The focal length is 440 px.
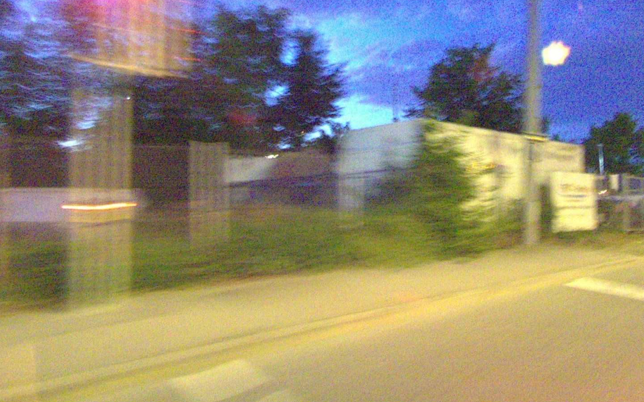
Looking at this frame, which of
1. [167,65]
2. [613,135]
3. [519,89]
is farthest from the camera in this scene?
[613,135]

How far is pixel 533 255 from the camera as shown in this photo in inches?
355

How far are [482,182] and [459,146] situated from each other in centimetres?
178

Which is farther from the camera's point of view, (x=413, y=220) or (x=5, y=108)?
(x=5, y=108)

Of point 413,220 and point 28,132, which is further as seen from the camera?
point 28,132

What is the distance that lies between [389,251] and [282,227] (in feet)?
6.43

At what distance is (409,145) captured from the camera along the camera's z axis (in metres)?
9.62

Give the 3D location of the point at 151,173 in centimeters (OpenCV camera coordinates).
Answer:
(-633, -98, 1619)

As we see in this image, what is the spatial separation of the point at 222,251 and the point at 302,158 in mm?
9732

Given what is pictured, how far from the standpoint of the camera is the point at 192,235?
5.97 m

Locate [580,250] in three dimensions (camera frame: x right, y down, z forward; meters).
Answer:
(5.50, 1.02, 9.80)

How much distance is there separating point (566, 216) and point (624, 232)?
277cm

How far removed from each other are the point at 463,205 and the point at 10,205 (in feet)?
36.0

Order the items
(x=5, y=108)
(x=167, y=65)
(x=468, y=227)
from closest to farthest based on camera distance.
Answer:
(x=167, y=65) < (x=468, y=227) < (x=5, y=108)

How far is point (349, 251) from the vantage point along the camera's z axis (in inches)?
292

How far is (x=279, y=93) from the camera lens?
2141cm

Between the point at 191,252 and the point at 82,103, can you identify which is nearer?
the point at 191,252

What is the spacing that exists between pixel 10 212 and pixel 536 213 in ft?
43.8

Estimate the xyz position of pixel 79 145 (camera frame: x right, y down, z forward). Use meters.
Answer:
(-9.07, -1.98, 16.18)

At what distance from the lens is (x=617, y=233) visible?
13248mm

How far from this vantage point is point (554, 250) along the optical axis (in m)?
9.65

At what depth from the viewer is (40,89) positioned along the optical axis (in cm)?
1339

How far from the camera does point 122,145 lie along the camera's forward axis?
50.1 feet
